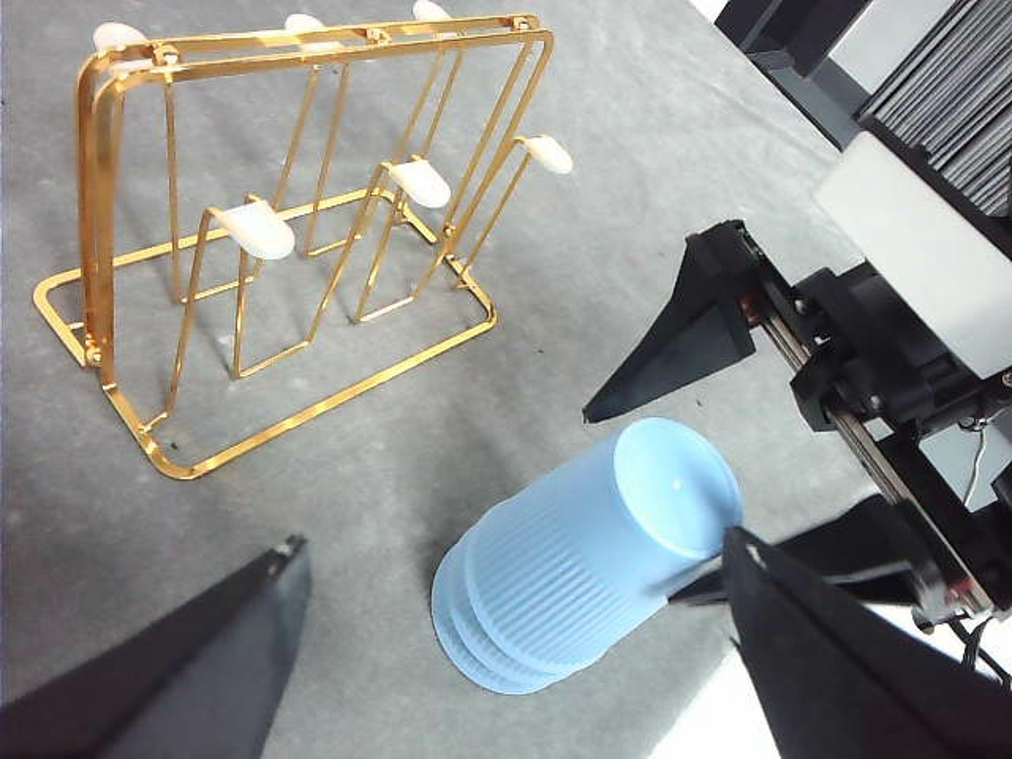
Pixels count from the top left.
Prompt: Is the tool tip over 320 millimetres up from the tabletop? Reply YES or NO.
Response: NO.

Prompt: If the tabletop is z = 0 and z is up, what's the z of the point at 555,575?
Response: ~104 millimetres.

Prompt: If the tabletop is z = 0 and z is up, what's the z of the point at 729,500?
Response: ~156 millimetres.

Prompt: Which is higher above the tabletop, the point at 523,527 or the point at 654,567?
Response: The point at 654,567.

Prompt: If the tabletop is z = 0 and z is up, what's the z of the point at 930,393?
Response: ~225 millimetres.

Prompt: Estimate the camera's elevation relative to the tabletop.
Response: ~341 millimetres.

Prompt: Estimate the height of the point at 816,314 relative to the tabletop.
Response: ~207 millimetres.

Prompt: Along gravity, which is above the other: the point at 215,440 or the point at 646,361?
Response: The point at 646,361.

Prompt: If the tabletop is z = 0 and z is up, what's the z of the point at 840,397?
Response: ~199 millimetres.

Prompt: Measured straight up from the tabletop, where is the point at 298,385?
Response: ~0 millimetres.

